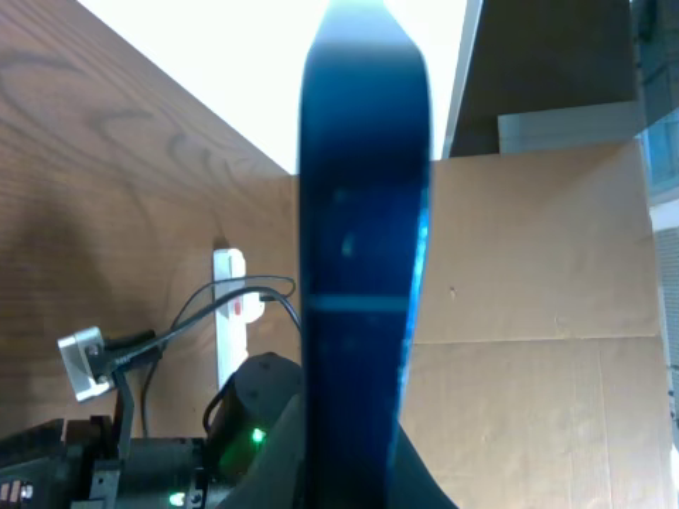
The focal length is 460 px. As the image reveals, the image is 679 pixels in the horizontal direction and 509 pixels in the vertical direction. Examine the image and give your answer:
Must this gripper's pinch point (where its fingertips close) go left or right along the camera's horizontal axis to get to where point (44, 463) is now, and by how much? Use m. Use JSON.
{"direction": "left", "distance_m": 0.155}

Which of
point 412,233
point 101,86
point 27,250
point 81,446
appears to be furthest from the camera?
point 101,86

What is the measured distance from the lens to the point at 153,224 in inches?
20.45

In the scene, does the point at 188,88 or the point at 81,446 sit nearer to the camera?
the point at 81,446

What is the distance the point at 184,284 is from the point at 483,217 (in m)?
0.67

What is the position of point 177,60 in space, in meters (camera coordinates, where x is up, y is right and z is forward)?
(0.226, -0.188, 0.533)

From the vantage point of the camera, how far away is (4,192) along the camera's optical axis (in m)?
0.33

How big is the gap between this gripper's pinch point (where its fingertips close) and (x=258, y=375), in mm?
197

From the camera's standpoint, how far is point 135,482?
0.878ft

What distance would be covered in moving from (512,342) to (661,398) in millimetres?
298

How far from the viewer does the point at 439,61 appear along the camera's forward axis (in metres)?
0.63

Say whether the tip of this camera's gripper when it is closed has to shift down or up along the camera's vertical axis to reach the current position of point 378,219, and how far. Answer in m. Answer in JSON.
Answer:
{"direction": "up", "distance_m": 0.037}

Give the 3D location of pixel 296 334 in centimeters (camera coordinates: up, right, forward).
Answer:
(-18.5, -10.0, 106.6)

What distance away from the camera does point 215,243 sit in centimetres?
68.4

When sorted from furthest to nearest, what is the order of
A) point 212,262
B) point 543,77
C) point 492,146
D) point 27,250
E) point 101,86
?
point 492,146, point 543,77, point 212,262, point 101,86, point 27,250

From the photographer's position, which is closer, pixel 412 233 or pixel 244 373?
pixel 412 233

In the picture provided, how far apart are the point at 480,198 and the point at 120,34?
0.76 metres

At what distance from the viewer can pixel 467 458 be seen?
0.97m

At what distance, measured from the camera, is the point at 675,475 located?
34.92 inches

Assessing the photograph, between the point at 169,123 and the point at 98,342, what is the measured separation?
1.204 ft

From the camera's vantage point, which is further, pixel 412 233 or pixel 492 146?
pixel 492 146

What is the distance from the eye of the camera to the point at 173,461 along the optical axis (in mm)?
284

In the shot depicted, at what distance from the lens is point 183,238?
0.59 metres

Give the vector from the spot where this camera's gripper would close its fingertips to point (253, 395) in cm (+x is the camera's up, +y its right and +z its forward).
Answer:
(-4.8, -4.9, 17.3)

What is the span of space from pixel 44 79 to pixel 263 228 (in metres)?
0.55

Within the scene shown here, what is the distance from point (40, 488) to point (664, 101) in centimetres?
373.4

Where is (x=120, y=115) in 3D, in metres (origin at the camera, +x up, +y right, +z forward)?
(0.143, -0.225, 0.471)
